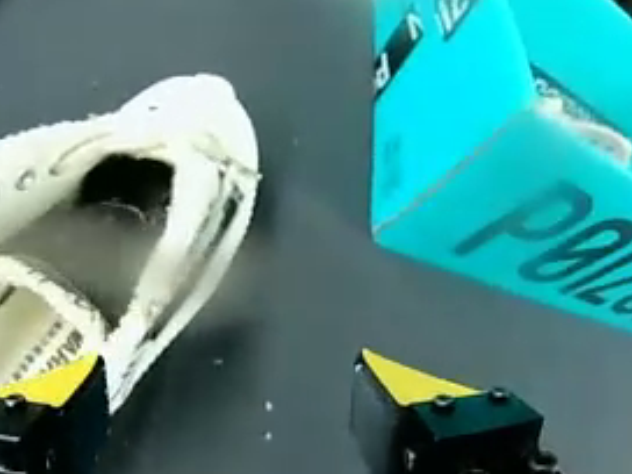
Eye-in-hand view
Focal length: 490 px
**What is the Euclidean distance between the teal shoebox at pixel (535, 170) and pixel (563, 335)?**
Around 21.3 cm.

**Report the depth value at pixel (342, 314).**
Around 30.3 cm.

**depth from camera for the teal shoebox at pixel (535, 170)**
Around 24.8 cm.

**How far is pixel (607, 426) from where the picture was taken?**
Around 37.6 cm.

**From where the camera stands, is pixel (563, 335) or pixel (66, 110) closer?**
Pixel (66, 110).

**Depth of pixel (24, 449) from the viewer?**
Around 6.4 cm.

**What is the distance between the camera and pixel (282, 38)?**
Around 38.4 cm.

**Quick one: depth of pixel (412, 119)?**
Around 32.2 cm.

